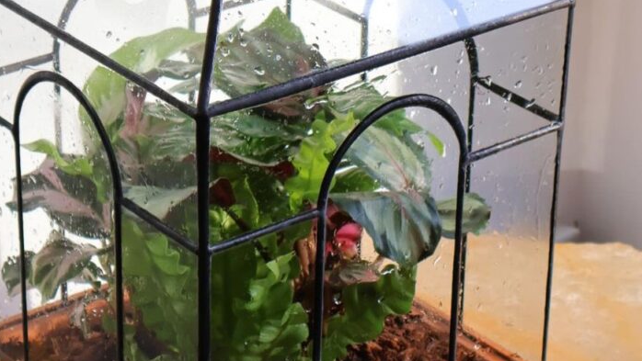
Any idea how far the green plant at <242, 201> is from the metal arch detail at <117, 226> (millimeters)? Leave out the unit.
61
